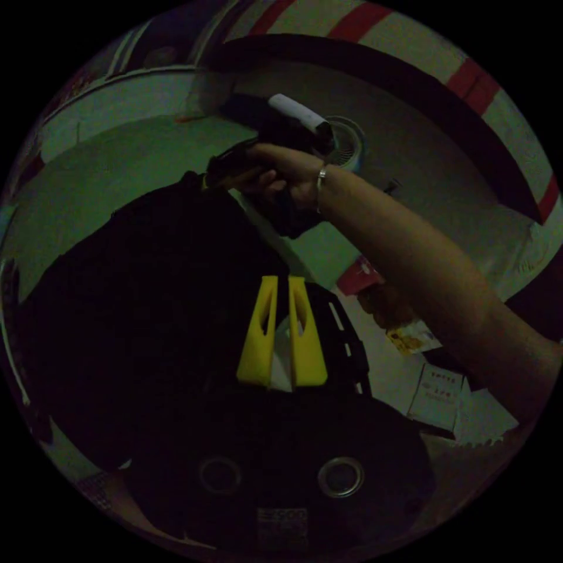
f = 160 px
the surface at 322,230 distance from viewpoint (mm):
455
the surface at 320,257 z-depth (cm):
40.9
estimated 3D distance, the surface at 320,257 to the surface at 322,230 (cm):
10.0
